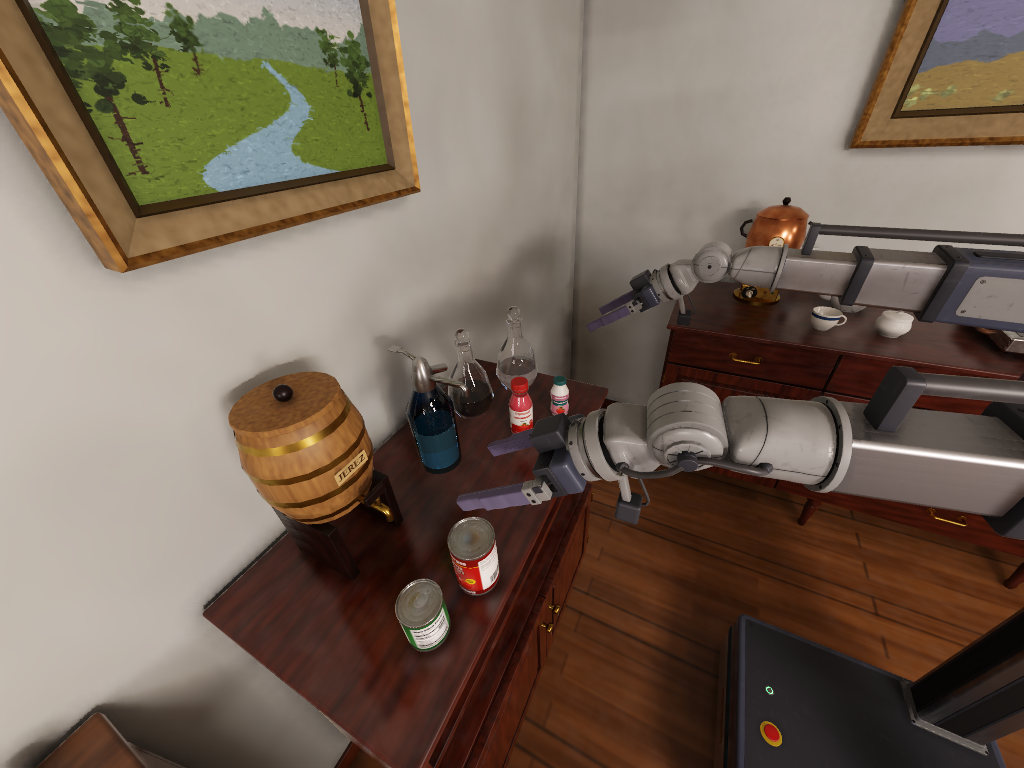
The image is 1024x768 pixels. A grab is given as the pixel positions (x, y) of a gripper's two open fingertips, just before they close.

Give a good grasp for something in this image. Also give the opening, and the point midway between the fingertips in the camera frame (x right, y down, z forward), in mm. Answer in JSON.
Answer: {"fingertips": [[394, 630], [449, 595]], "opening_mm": 88, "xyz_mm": [-134, 343, 571]}

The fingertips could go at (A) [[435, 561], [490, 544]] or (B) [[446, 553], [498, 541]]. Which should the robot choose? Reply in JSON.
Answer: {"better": "B", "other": "finger_hits_object"}

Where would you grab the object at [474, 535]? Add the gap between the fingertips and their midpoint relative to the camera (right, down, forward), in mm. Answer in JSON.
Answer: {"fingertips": [[445, 557], [500, 542]], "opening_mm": 90, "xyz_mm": [-63, 271, 622]}

